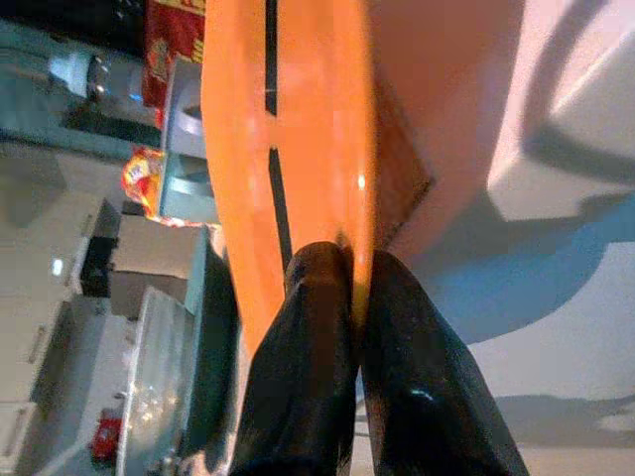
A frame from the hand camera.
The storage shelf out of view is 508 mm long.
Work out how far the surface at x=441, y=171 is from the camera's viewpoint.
3.9 inches.
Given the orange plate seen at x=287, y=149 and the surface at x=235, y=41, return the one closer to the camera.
The orange plate seen at x=287, y=149.
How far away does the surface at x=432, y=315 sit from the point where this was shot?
2.7 inches.
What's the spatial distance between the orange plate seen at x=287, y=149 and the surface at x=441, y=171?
3.1 inches.
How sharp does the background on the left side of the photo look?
It looks blurry and out of focus.
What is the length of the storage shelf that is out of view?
508 mm
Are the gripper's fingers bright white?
No, they are dark, close to black.
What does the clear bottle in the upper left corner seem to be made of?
Clear plastic
